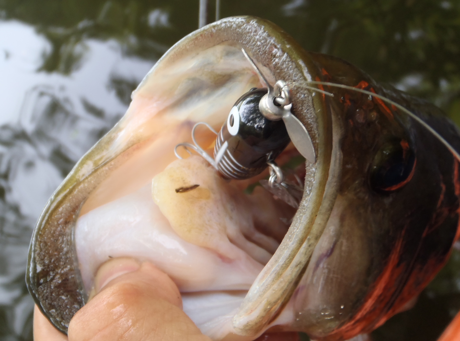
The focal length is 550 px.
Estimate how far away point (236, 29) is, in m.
0.18
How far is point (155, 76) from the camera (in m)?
0.20
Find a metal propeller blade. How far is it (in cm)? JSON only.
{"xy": [284, 114], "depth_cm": 16.6}
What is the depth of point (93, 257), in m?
0.20
